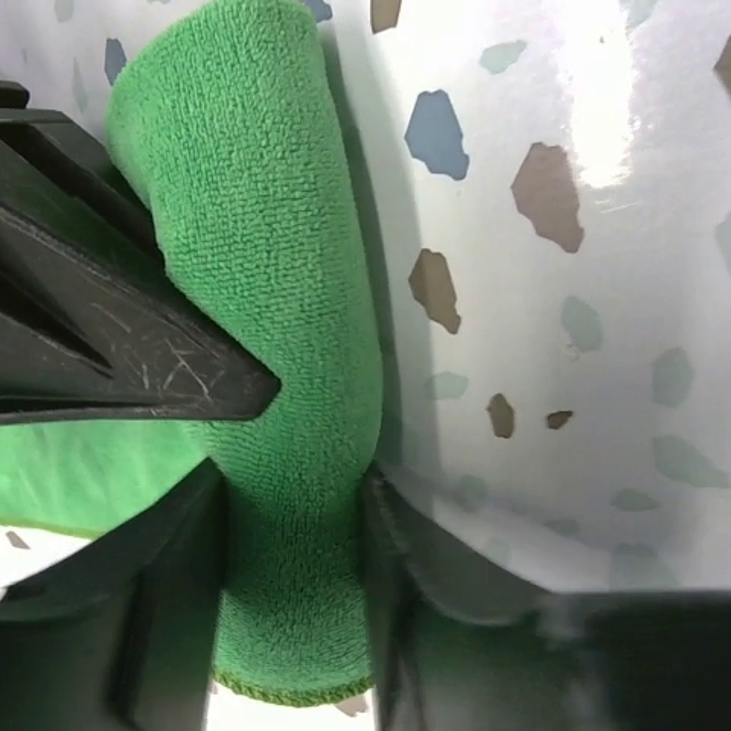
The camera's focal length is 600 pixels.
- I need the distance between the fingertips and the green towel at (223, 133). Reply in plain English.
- From the end effector fingertips to the green towel it is 0.079 meters.
